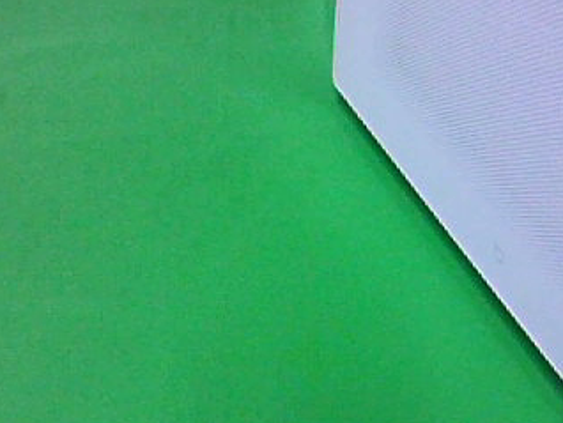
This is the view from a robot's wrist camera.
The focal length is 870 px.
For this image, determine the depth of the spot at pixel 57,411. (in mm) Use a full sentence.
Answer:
From where the picture was taken, the spot at pixel 57,411 is about 416 millimeters away.
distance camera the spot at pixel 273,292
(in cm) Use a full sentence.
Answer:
The spot at pixel 273,292 appears at a camera distance of 45.9 centimeters.
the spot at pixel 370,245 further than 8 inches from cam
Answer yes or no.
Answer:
yes
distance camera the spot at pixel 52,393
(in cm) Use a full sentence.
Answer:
The z-distance from the camera to the spot at pixel 52,393 is 42.3 centimeters.
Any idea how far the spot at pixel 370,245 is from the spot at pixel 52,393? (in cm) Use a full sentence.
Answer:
From the spot at pixel 370,245 to the spot at pixel 52,393 it is 18.1 centimeters.
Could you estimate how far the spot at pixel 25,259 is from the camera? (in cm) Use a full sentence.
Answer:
The spot at pixel 25,259 sits 48.4 centimeters from the camera.
